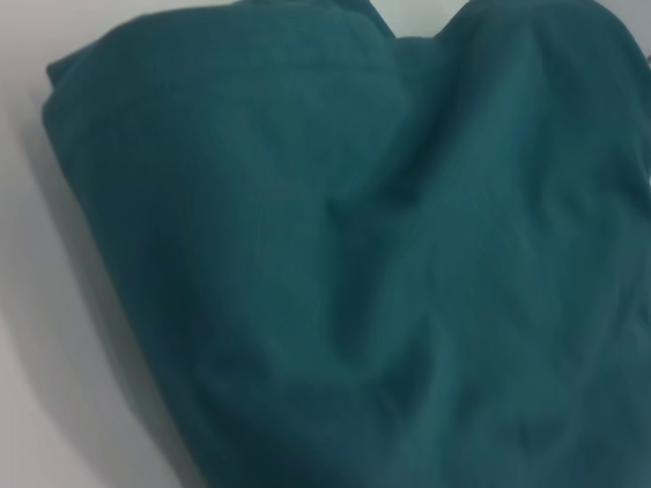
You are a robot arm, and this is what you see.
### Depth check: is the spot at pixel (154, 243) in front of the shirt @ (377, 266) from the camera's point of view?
yes

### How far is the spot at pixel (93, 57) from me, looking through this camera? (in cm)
~20.0 cm

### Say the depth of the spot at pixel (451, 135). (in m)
~0.268 m

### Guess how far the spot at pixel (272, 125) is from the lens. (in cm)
~21.2 cm

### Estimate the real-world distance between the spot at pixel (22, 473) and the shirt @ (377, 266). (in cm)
~11.7 cm

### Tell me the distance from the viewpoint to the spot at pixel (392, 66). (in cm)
~27.1 cm

